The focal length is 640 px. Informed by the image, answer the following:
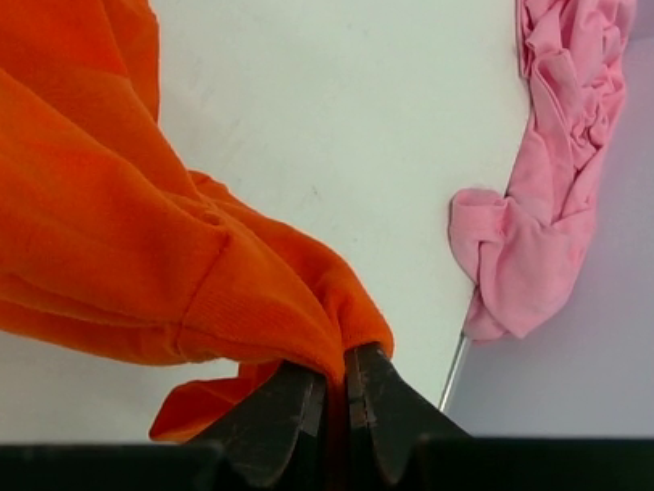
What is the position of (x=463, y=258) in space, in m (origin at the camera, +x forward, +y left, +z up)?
(0.473, -0.102, -0.010)

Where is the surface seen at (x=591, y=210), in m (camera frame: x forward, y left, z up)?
(0.513, -0.216, 0.029)

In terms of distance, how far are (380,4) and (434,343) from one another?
0.240 m

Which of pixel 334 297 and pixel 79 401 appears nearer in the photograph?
pixel 334 297

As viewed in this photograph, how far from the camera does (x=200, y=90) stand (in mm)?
329

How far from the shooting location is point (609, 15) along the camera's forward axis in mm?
499

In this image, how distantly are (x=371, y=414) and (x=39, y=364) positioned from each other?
24.2cm

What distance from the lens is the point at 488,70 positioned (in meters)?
0.485

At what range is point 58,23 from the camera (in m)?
0.226

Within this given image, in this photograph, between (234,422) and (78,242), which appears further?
(78,242)

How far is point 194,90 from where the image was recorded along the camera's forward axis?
327 mm

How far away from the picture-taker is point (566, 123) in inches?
20.15

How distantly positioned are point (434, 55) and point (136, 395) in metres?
0.297

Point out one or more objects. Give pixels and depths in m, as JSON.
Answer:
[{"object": "orange cloth", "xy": [68, 190], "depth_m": 0.156}]

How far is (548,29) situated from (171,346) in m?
0.440

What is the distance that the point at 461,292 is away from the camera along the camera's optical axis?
48.4 centimetres

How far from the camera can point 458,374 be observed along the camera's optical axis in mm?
504

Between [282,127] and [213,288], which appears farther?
[282,127]
